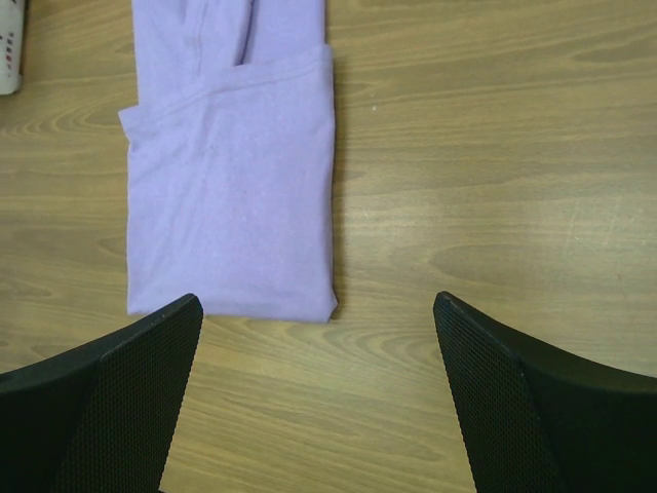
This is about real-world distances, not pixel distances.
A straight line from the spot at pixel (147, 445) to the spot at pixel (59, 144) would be 20.6 inches long.
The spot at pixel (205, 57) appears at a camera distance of 15.1 inches.
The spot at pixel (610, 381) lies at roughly 2.6 inches from the camera.
